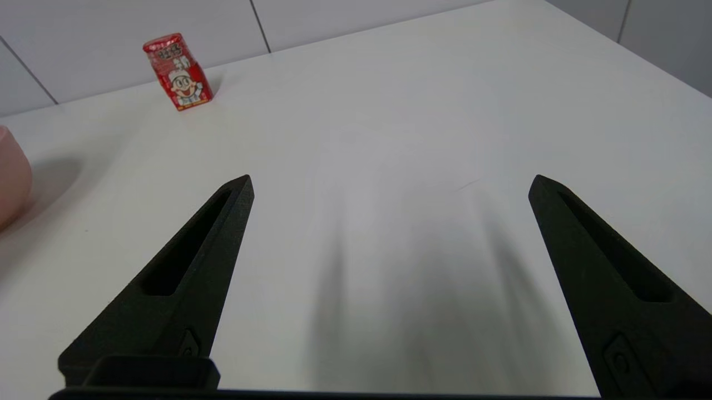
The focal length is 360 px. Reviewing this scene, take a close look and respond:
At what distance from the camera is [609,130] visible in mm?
250

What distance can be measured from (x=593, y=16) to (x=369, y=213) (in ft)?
1.488

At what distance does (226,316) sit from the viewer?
205mm

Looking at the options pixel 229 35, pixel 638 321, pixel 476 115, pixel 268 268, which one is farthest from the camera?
pixel 229 35

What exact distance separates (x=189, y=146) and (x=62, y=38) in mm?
363

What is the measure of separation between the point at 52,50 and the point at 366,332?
67.6cm

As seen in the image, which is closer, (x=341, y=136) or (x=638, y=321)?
(x=638, y=321)

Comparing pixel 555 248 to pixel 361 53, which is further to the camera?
pixel 361 53

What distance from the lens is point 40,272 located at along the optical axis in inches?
10.87

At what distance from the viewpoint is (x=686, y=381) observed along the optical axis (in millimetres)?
64

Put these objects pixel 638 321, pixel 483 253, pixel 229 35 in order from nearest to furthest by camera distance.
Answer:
pixel 638 321 → pixel 483 253 → pixel 229 35

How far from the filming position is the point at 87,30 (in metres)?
0.537

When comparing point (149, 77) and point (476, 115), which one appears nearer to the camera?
point (476, 115)

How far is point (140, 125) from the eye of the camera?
0.464 meters

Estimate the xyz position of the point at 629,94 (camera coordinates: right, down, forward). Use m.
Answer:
(0.211, -0.082, 0.277)

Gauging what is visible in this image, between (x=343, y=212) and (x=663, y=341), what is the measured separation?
19.4 centimetres

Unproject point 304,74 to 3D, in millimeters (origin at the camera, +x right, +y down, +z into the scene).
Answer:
(-68, -164, 468)

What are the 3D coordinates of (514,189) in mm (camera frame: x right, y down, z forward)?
(101, -7, 228)

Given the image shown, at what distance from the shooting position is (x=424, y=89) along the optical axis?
0.361 metres

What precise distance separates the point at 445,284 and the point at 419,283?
0.014 meters

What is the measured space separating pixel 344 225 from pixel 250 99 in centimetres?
27.7

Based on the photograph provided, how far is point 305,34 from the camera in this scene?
0.561 meters

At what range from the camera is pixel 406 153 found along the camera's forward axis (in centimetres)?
28.4
